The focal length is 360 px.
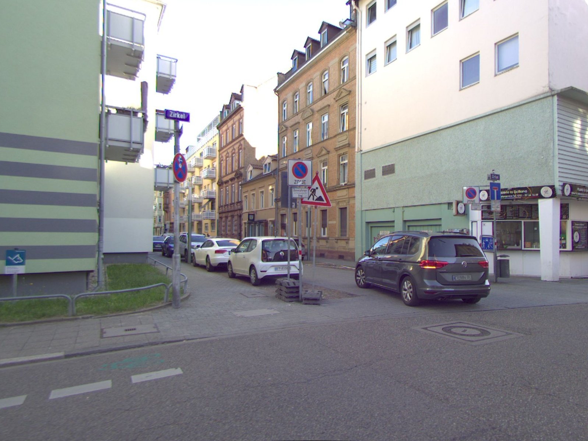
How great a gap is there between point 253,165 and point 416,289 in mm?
32757

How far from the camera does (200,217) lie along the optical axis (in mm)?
57507

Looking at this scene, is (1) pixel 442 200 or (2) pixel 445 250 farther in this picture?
(1) pixel 442 200

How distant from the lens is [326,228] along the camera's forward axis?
24913 mm

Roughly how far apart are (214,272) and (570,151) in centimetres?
1397

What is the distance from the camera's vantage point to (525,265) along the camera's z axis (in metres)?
13.9

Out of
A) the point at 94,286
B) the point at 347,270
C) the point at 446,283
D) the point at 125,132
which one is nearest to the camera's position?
the point at 446,283

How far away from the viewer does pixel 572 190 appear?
12.4 meters

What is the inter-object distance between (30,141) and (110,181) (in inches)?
375

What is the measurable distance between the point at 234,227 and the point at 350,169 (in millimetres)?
23112

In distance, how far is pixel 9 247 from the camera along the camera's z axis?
7833 millimetres

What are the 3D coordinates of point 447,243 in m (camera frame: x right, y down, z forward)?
(3.20, 0.46, 7.35)

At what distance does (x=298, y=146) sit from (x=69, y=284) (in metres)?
22.4

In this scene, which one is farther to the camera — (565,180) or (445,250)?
(565,180)

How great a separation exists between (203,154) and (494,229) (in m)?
44.2

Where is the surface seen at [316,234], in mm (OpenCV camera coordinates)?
(1677, 989, 25978)

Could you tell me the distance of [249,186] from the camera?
127 feet

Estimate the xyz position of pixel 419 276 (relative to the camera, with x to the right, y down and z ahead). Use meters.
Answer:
(2.62, 1.13, 7.42)

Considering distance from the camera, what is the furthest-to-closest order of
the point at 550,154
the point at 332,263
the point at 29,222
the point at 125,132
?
the point at 332,263
the point at 550,154
the point at 125,132
the point at 29,222

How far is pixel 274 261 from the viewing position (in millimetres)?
11103

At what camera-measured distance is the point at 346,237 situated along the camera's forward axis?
22712mm

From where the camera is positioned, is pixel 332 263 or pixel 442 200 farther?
pixel 332 263

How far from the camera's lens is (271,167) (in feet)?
113
